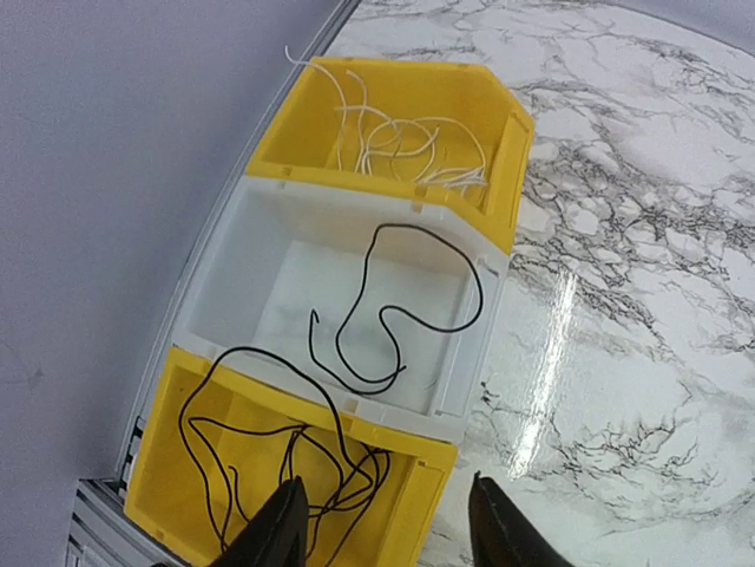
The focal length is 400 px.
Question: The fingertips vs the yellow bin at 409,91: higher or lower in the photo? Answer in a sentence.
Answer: The fingertips are lower in the photo.

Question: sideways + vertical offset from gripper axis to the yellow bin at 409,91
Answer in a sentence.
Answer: The gripper is lined up with the yellow bin at 409,91 once it moves 17 mm to the right and 110 mm up.

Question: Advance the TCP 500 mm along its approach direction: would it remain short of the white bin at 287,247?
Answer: no

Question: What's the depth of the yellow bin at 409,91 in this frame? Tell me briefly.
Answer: The yellow bin at 409,91 sits 277 mm from the camera.

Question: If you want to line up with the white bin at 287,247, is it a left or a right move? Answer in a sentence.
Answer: Compared with the jaws, the white bin at 287,247 is off to the left.

